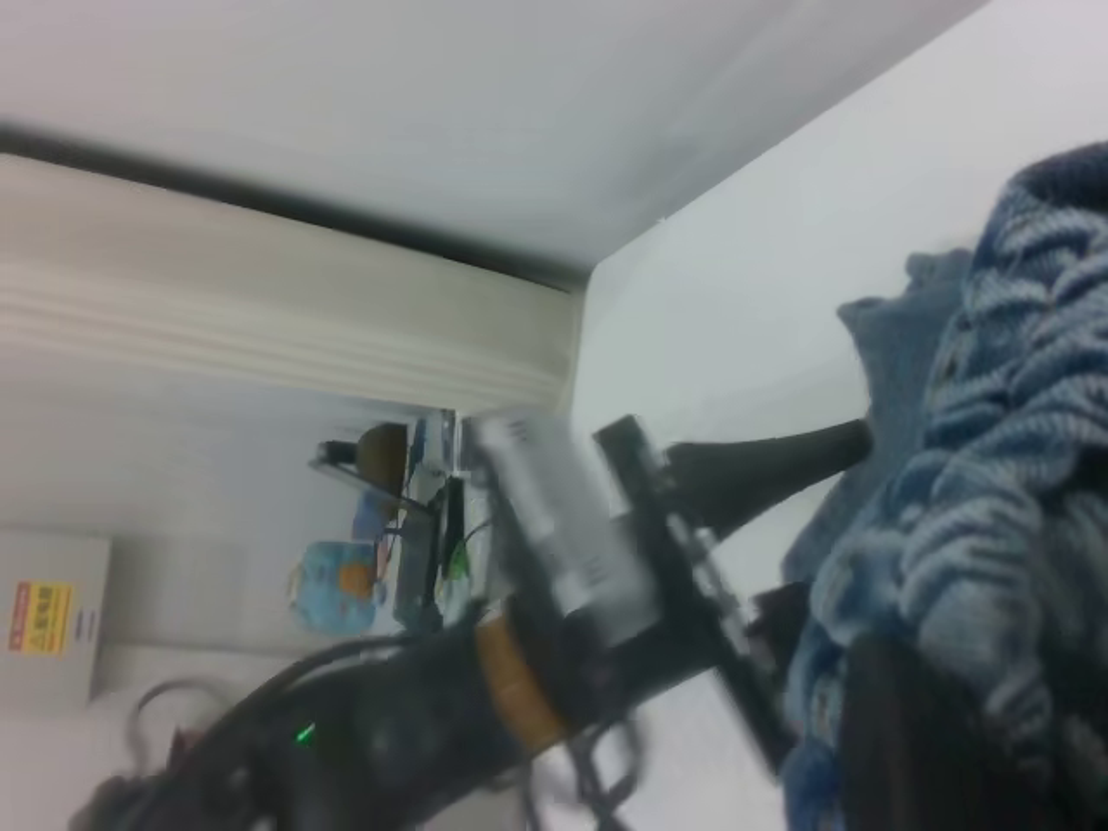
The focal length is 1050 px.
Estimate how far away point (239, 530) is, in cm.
303.6
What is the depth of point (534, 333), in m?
1.065
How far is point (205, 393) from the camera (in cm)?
267.5
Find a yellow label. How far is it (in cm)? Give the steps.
Position in the image: (40, 615)
Opposite edges: (35, 653), (44, 584)
Span in the image = sqrt((44 - 35)^2 + (653 - 584)^2) = 70 px
Physical span ≈ 18.1 cm
Depth = focal length * physical span / span in the image = 1050 * 18.1 / 70 = 271.5 cm
